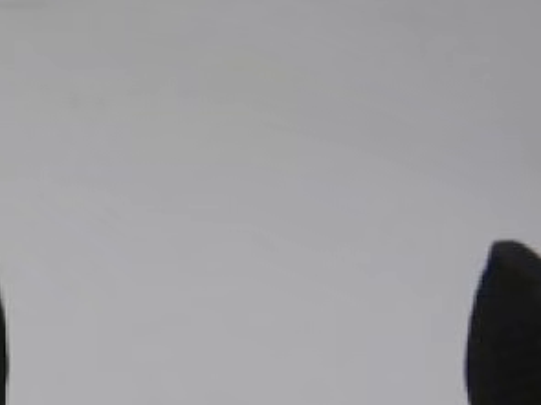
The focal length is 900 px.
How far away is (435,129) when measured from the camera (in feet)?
1.361

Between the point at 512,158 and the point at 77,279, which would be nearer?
the point at 77,279

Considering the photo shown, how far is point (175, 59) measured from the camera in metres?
0.415

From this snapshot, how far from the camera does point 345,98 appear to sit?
418 millimetres

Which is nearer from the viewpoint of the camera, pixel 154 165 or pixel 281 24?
pixel 154 165

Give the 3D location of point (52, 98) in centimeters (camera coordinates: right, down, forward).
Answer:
(-9.6, -4.6, 39.1)

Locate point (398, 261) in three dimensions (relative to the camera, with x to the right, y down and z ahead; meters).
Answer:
(0.052, 0.024, 0.370)

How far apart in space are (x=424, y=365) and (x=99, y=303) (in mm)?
124

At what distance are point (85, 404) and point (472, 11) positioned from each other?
0.920 feet

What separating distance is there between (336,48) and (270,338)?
0.159 meters

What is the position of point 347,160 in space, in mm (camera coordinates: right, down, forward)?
(34, -19, 397)

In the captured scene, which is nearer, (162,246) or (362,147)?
(162,246)

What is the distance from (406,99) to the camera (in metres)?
0.422

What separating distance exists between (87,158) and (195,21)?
0.322 ft

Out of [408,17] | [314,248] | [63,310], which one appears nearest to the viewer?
[63,310]

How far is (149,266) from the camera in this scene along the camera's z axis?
351mm

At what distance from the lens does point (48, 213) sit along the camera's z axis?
0.357 metres

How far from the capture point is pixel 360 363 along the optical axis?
13.43 inches

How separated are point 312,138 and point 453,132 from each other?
0.067m

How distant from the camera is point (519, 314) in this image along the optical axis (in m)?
0.106

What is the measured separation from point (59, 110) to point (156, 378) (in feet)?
0.427

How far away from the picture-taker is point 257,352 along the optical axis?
0.337 meters

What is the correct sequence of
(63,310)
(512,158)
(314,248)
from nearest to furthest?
1. (63,310)
2. (314,248)
3. (512,158)
